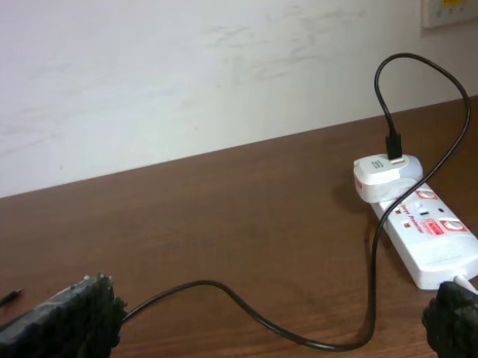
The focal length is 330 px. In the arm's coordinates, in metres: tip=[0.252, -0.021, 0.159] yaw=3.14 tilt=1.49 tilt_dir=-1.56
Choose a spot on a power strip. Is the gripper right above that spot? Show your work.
Power strip: pixel (442, 252)
Where the gripper would land: below the image
Error right in the image ≈ 0.116 m
Error up in the image ≈ 0.150 m
Image right, in the arm's axes = (cos(yaw), sin(yaw)) = (cos(3.14), sin(3.14)) = (-1.000, 0.002)
Image up, in the arm's axes = (-sin(yaw), cos(yaw)) = (-0.002, -1.000)
Move = error right * image right + error up * image up = 0.116 * (-1.000, 0.002) + 0.150 * (-0.002, -1.000) = (-0.116, -0.150) m
New position = tip + move = (0.252, -0.021) + (-0.116, -0.150) = (0.136, -0.171) m
Length of the move = sqrt((-0.116)^2 + (-0.150)^2) = 0.190 m
Lined up (within 0.02 m)? 0.190 >= 0.02, so no
